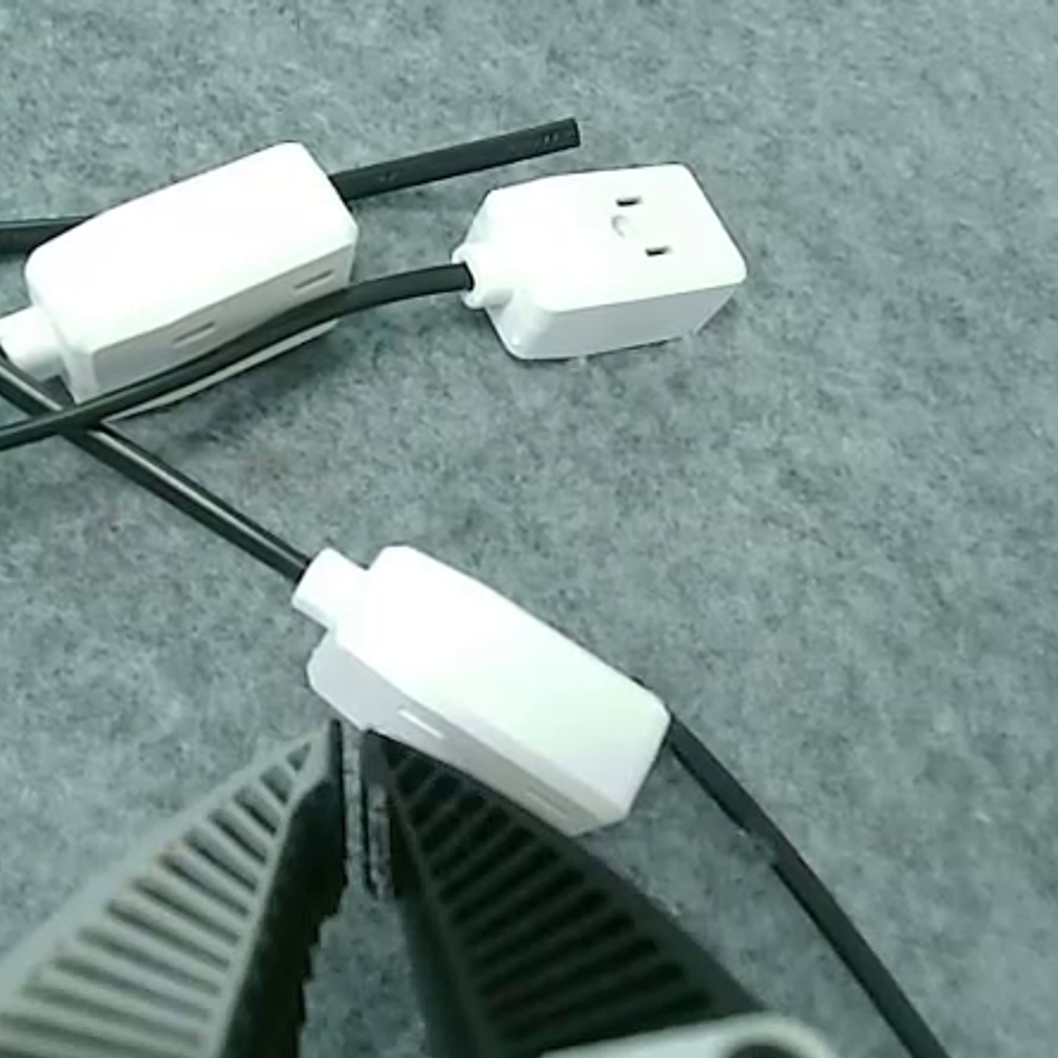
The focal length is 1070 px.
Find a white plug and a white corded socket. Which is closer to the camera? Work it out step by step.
White plug: pixel (605, 260), depth ≈ 19.7 cm
White corded socket: pixel (193, 262), depth ≈ 16.3 cm
Comparison: 16.3 < 19.7
Closer to the camera: white corded socket
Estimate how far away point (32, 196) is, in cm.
19.1
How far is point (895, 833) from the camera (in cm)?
19.9
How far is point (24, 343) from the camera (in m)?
0.16
